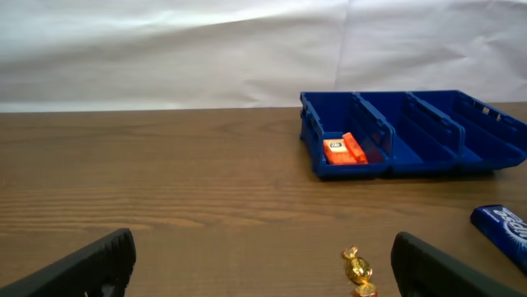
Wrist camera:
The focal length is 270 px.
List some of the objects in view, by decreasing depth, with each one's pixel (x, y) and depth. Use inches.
blue plastic bin: [399, 133], 19.3 in
orange snack package: [336, 152], 15.6 in
orange snack package: [355, 149], 15.5 in
blue snack package: [501, 225], 11.4 in
gold wrapped candy: [357, 269], 10.2 in

